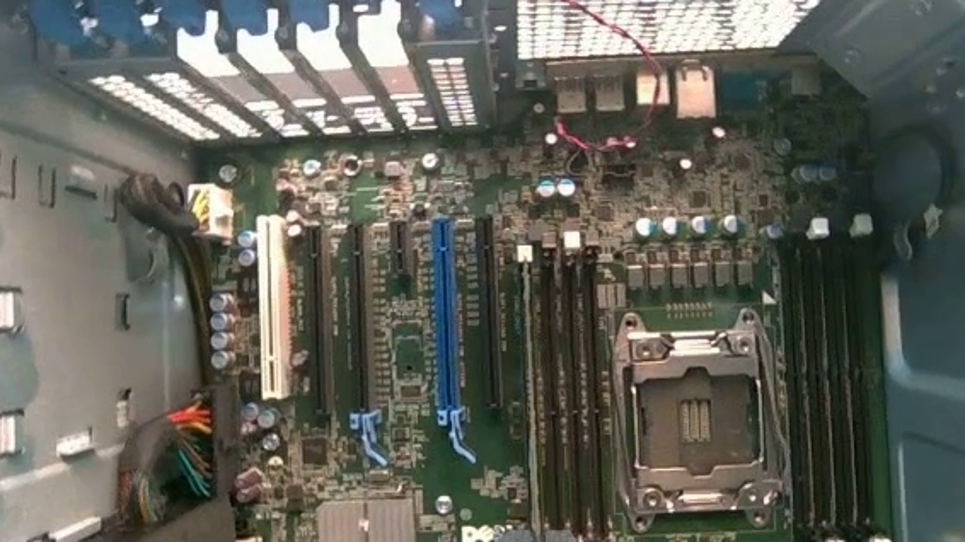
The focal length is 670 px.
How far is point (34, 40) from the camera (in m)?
0.223
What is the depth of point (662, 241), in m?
0.325
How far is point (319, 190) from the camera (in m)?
0.330
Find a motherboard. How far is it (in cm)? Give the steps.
Pixel: (515, 328)
Opposite edges: (242, 407), (880, 365)
Apparent size = √((880 − 242)² + (407 − 365)²) = 639 px
Actual size ≈ 30.6 cm
Distance from the camera = focal length × actual size ÷ apparent size = 670 × 30.6 ÷ 639 = 32.1 cm
